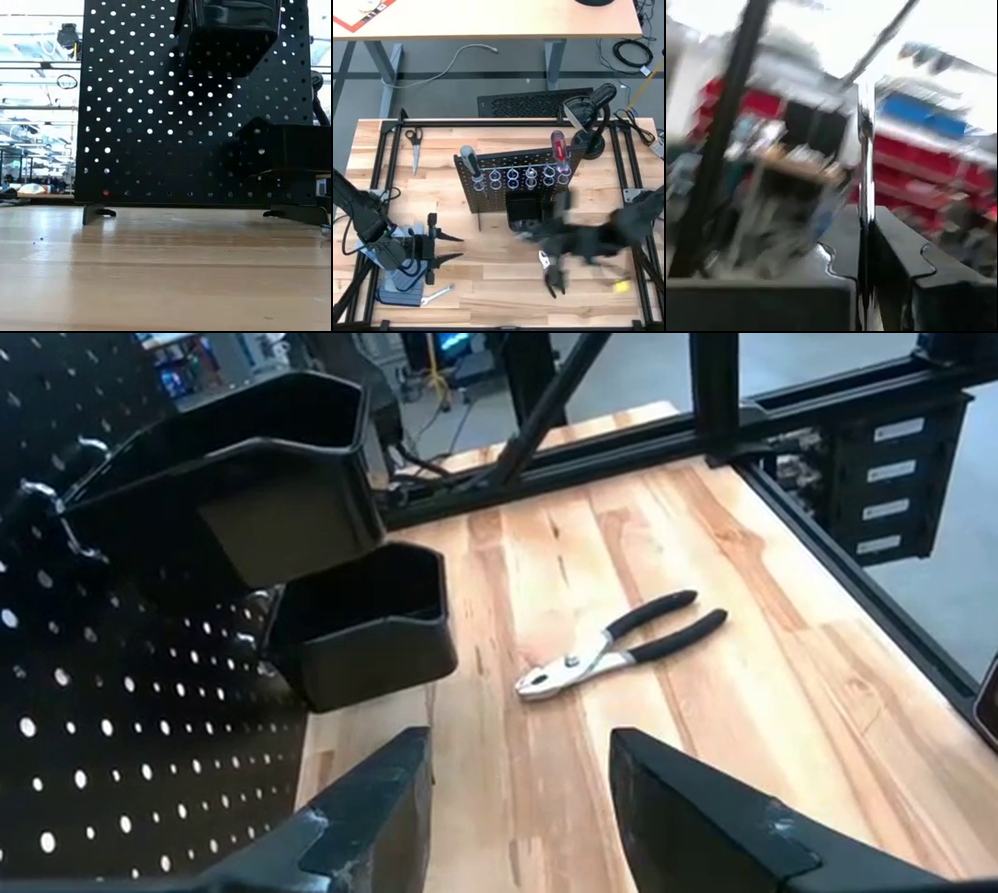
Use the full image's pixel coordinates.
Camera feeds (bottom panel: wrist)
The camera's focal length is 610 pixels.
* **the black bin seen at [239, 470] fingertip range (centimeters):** 16.3
